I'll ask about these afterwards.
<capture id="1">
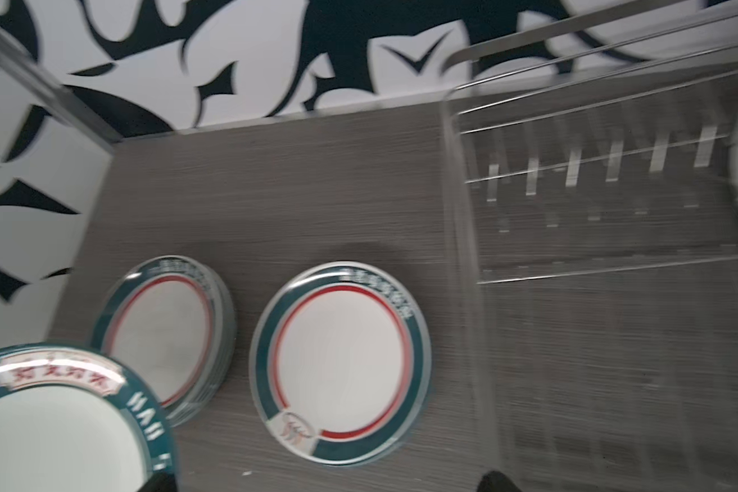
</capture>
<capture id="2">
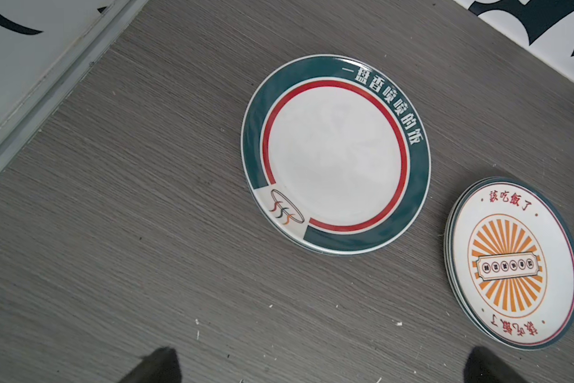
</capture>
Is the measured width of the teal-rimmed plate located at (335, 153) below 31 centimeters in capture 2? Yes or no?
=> yes
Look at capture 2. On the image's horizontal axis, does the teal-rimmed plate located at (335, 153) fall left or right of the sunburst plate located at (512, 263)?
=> left
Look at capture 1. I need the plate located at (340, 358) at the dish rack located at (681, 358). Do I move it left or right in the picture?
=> right
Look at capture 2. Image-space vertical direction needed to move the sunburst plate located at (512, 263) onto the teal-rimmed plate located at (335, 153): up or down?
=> up
